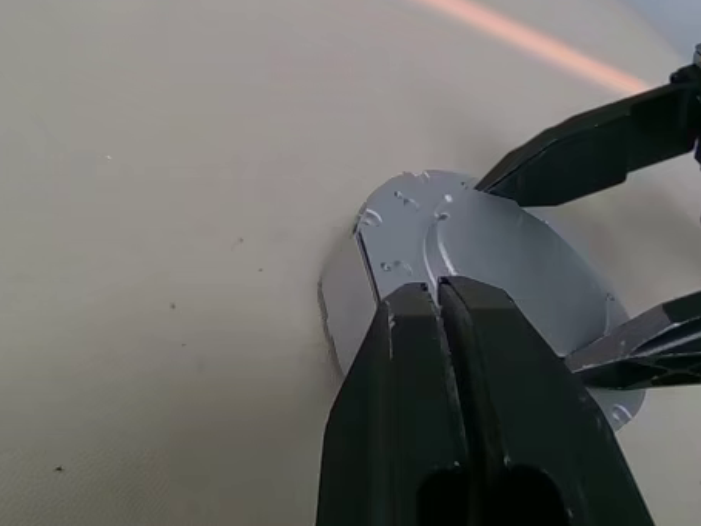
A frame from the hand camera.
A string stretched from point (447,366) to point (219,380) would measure 8.6 cm.
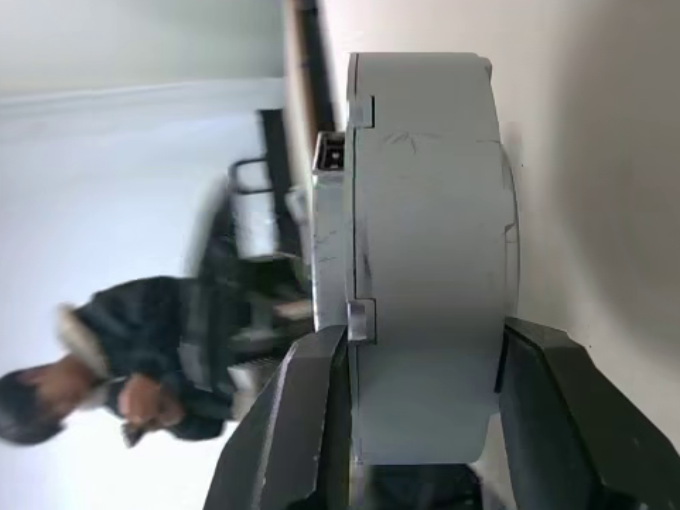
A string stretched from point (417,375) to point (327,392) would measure 2.6 cm.
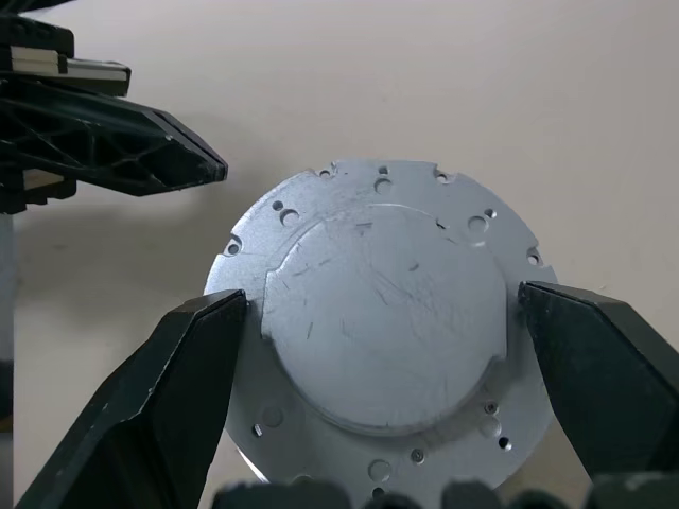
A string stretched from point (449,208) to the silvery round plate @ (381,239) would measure 2.0 cm.
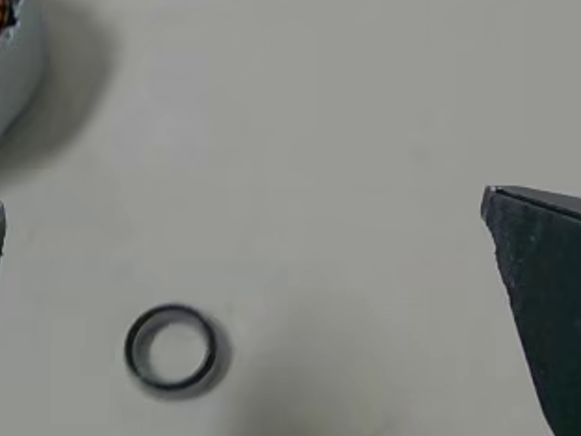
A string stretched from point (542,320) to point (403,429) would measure 6.3 cm.
